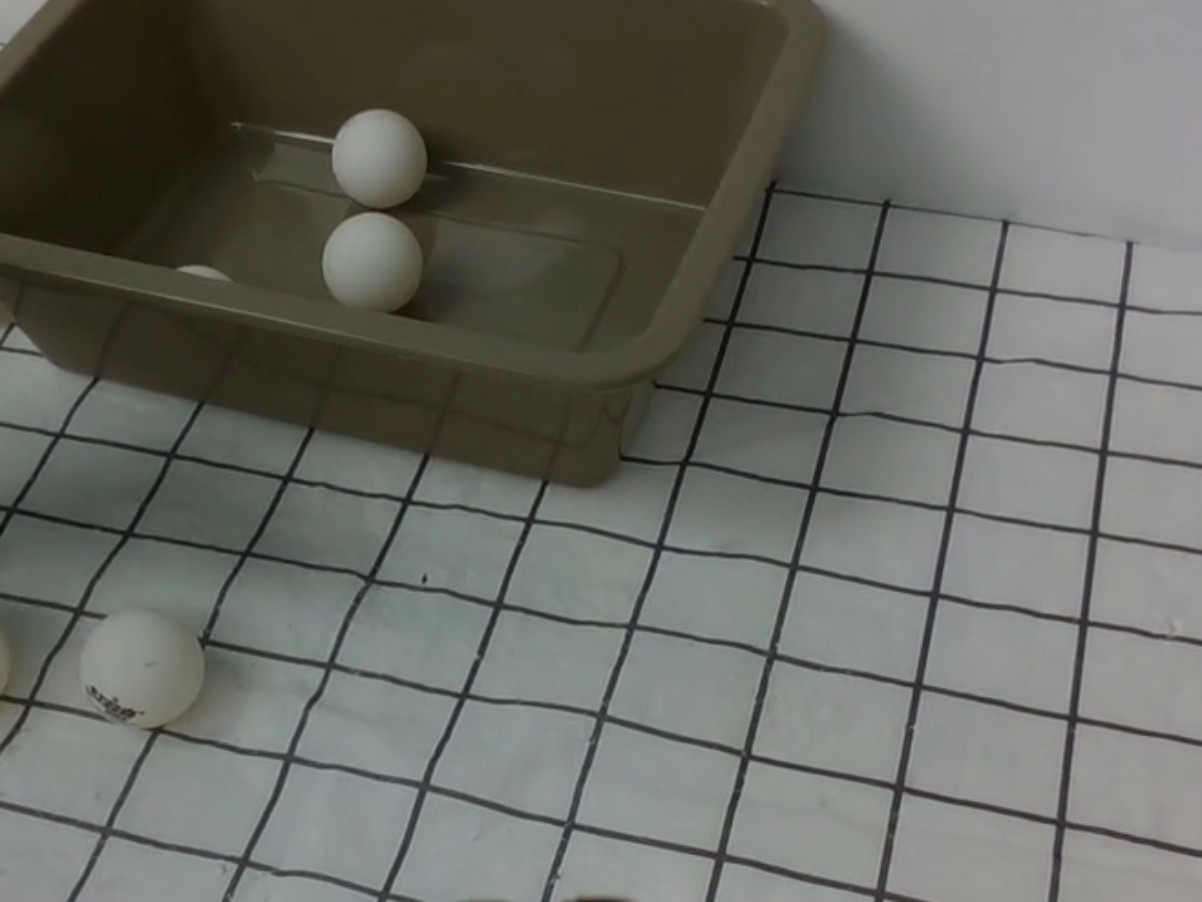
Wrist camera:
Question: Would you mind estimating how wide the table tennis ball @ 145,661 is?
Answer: 3.9 cm

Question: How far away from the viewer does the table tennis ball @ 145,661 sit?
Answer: 53.1 cm

